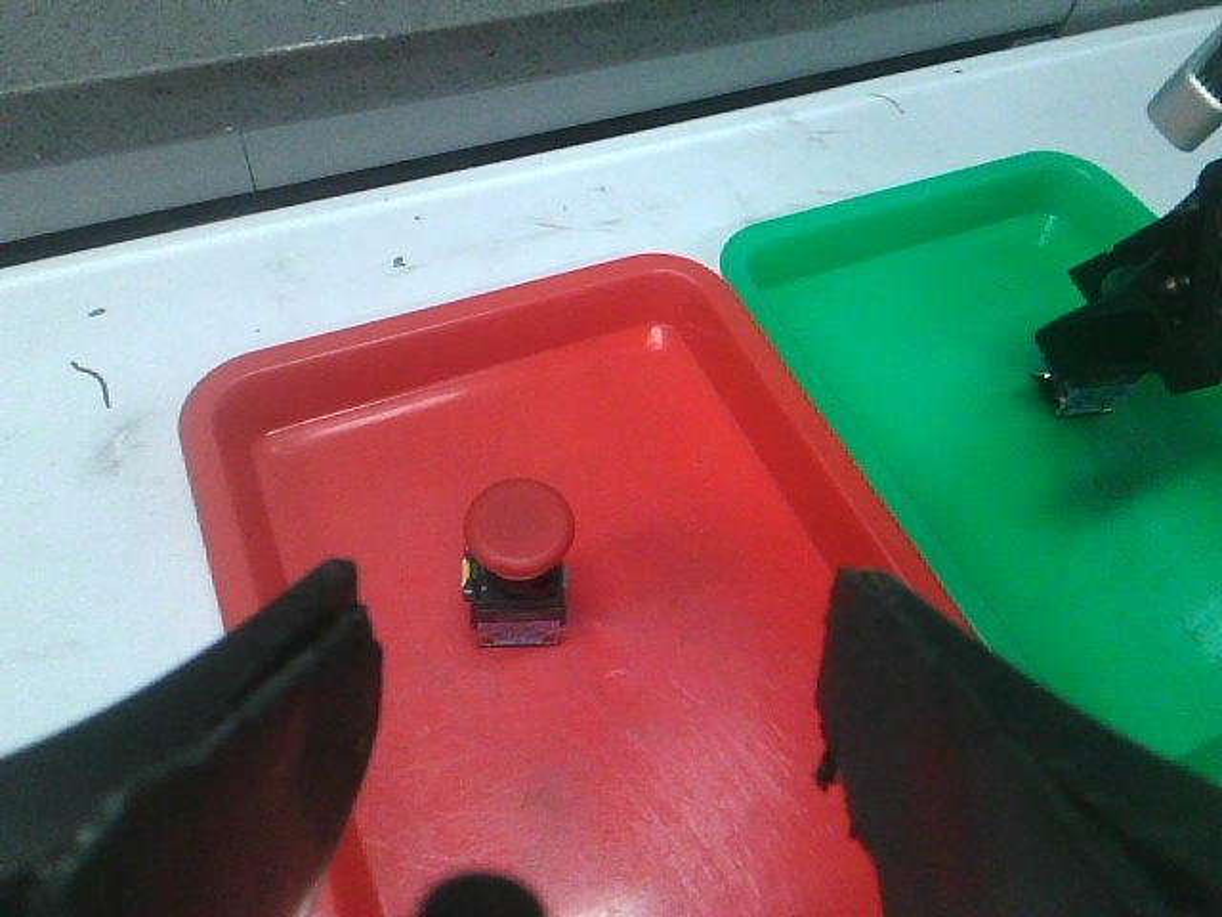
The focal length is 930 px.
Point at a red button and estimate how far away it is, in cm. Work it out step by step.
Pixel: (520, 524)
Edges: (482, 491), (555, 564)
Size in the image = √((555 - 482)² + (564 - 491)²) = 103 px
Real size ≈ 3.7 cm
Depth = focal length × real size / size in the image = 930 × 3.7 / 103 = 33.4 cm
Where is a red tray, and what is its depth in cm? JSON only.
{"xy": [625, 765], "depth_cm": 35.1}
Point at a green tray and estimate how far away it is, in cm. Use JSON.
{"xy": [1072, 533], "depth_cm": 43.3}
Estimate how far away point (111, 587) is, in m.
0.377
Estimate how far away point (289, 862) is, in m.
0.089
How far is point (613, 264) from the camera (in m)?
0.472
